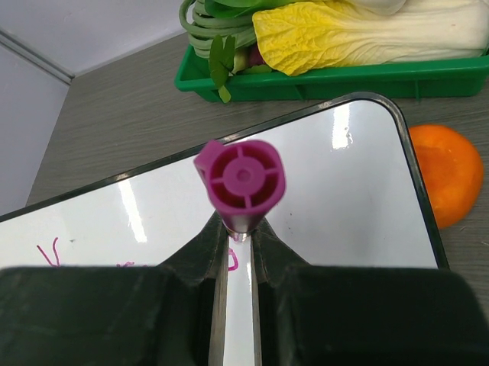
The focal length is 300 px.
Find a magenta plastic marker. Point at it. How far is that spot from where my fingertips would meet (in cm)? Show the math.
Where the fingertips would meet: pixel (239, 219), depth: about 14.9 cm
Magenta plastic marker: pixel (241, 173), depth: about 6.2 cm
Forward = object depth - fingertip depth = 6.2 - 14.9 = -8.7 cm
Right of the fingertips: about 0.2 cm
Down from the fingertips: about -2.0 cm
Distance = sqrt(forward^2 + right^2 + down^2) = sqrt((-8.7)^2 + 0.2^2 + (-2.0)^2) = 8.9 cm
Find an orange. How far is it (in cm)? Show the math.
Position in the image: (451, 162)
Edges: (439, 125), (466, 214)
Size in the image = sqrt((466 - 439)^2 + (214 - 125)^2) = 93 px
True size: about 7.1 cm
Depth = focal length * true size / size in the image = 300 * 7.1 / 93 = 22.9 cm
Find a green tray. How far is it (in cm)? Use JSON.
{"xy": [452, 78], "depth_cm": 25.5}
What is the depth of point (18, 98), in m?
0.711
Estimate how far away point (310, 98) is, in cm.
35.4
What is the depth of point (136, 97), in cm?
57.6
